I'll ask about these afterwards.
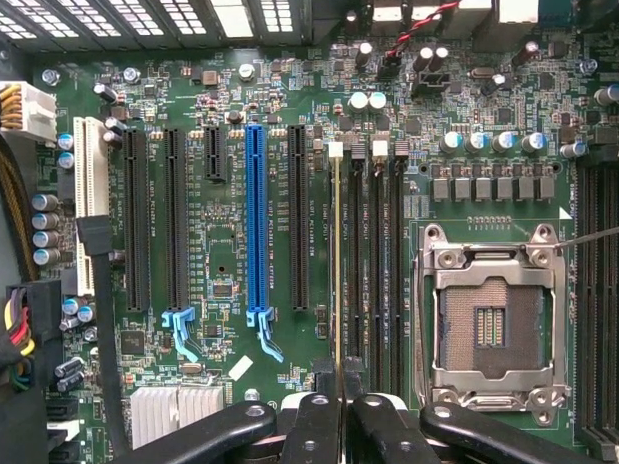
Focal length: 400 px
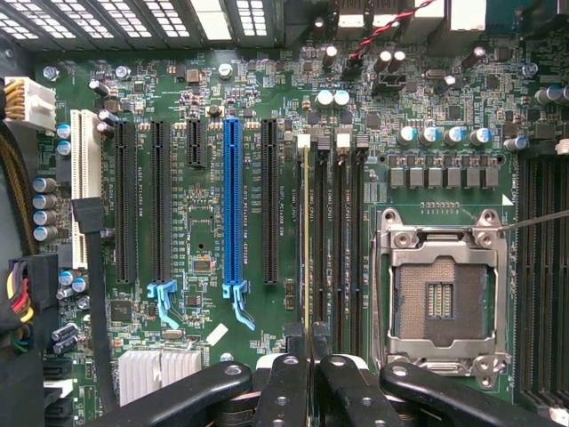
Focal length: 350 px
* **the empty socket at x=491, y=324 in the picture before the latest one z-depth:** 8 inches
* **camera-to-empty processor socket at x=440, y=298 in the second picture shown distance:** 8 inches
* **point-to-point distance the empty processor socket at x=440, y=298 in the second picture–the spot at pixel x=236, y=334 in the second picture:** 5 inches
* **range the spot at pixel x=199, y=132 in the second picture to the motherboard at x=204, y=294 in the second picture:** 4 inches
